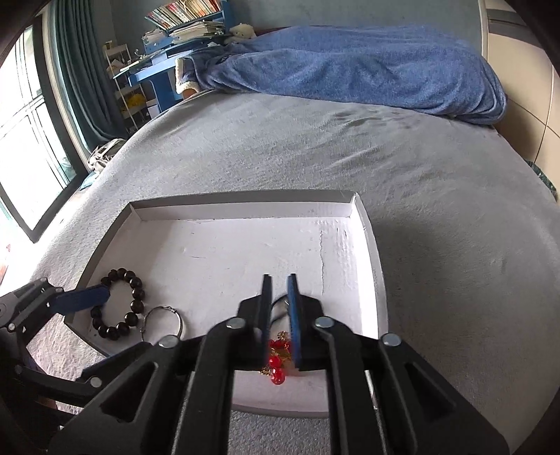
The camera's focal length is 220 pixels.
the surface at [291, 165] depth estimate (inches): 12.6
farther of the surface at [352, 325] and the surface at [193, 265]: surface at [193, 265]
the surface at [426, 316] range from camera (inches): 5.6
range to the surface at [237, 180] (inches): 12.1
